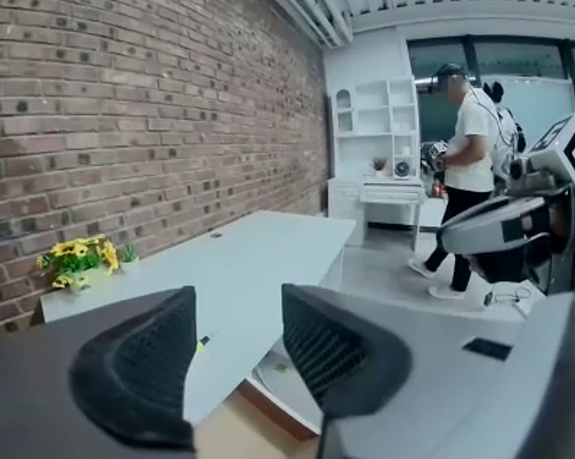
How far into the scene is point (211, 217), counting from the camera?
1.0 m
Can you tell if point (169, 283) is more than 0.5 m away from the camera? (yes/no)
Yes
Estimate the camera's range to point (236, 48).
1.0 m
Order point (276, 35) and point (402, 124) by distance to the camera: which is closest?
Point (276, 35)
